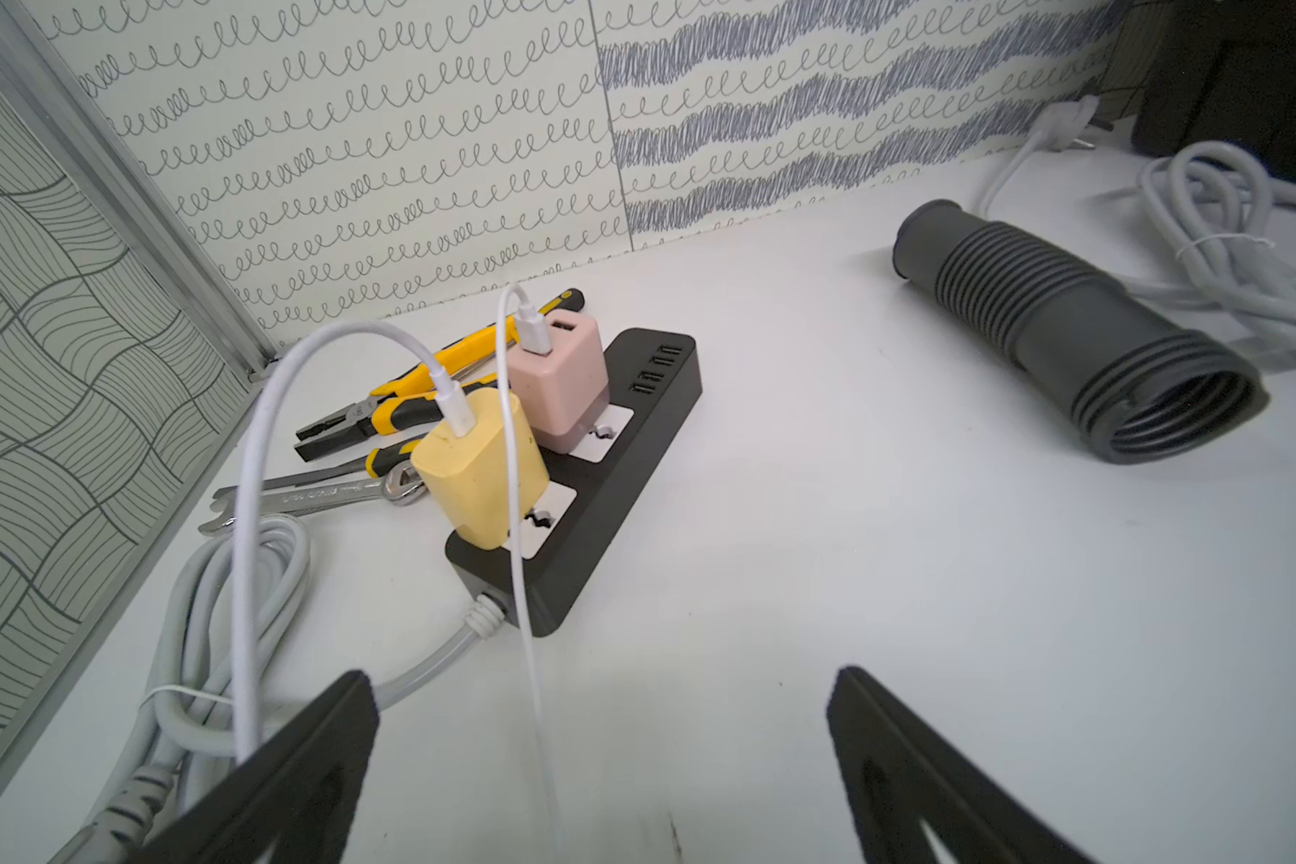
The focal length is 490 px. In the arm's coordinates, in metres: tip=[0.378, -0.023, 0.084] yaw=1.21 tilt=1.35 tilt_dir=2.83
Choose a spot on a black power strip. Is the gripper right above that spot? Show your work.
Black power strip: pixel (653, 358)
Going straight down, the gripper lands at: (666, 816)
Gap right in the image ≈ 0.016 m, after correcting for the viewing angle (in raw pixels, the point is left of the landing spot)
Gap up in the image ≈ 0.178 m
Image right, in the arm's axes = (cos(yaw), sin(yaw)) = (cos(1.21), sin(1.21)) = (0.353, 0.936)
Image up, in the arm's axes = (-sin(yaw), cos(yaw)) = (-0.936, 0.353)
Move = gap right × image right + gap up × image up = 0.016 × (0.353, 0.936) + 0.178 × (-0.936, 0.353) = (-0.161, 0.078) m
Goal = tip + move = (0.378, -0.023) + (-0.161, 0.078) = (0.217, 0.055) m
Length of the move = √((-0.161)² + 0.078²) = 0.179 m
Lined up (within 0.02 m)? 0.179 ≥ 0.02, so no
